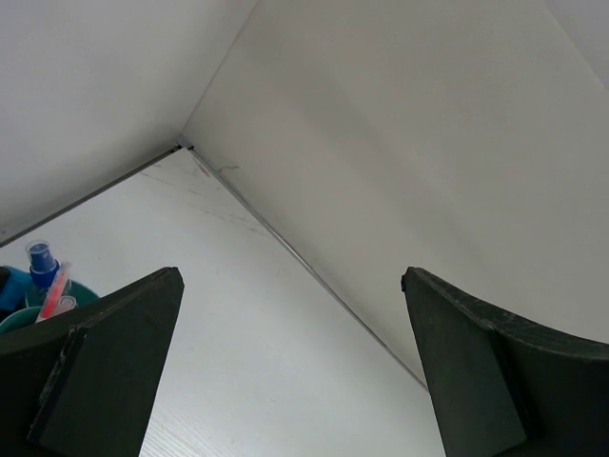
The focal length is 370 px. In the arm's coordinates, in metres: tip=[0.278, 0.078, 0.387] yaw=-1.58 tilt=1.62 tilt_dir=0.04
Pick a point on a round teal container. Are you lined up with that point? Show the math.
Round teal container: at (17, 318)
Spot straight below the gripper: (49, 450)
Offset right in the image: about -0.081 m
Offset up in the image: about 0.066 m
Image right, in the arm's axes = (cos(yaw), sin(yaw)) = (cos(-1.58), sin(-1.58)) = (-0.009, -1.000)
Image up, in the arm's axes = (-sin(yaw), cos(yaw)) = (1.000, -0.009)
Move = offset right * image right + offset up * image up = -0.081 * (-0.009, -1.000) + 0.066 * (1.000, -0.009) = (0.067, 0.080) m
Goal = tip + move = (0.278, 0.078) + (0.067, 0.080) = (0.345, 0.158) m
Distance to move = sqrt(0.067^2 + 0.080^2) = 0.104 m
Lined up (within 0.02 m)? 0.104 >= 0.02, so no
